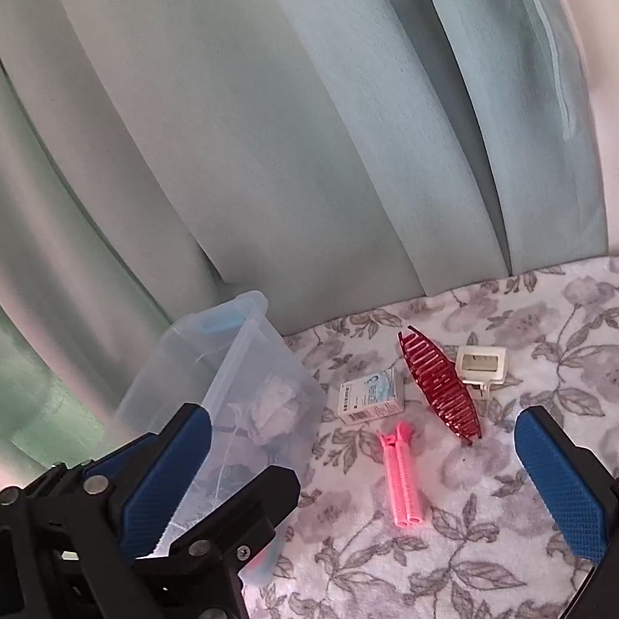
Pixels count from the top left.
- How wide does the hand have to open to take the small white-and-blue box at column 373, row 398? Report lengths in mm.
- It measures about 51 millimeters.
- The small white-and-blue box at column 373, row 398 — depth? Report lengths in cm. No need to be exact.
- Approximately 38 centimeters.
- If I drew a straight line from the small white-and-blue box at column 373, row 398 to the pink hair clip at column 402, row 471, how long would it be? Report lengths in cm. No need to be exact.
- About 10 centimeters.
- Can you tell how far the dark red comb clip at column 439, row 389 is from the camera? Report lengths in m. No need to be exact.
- It's roughly 0.33 meters from the lens.
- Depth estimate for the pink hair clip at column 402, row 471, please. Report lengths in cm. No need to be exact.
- It's roughly 30 centimeters from the lens.
